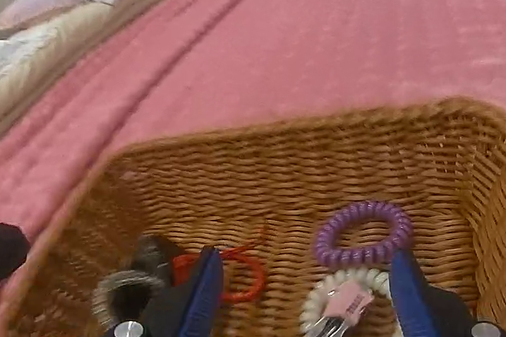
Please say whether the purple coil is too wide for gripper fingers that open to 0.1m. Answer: No.
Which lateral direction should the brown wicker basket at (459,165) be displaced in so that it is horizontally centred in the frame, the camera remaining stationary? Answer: Left.
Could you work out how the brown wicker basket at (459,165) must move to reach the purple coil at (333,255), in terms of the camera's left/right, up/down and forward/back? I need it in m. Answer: Left: 0.072m / down: 0.045m / back: 0.018m.
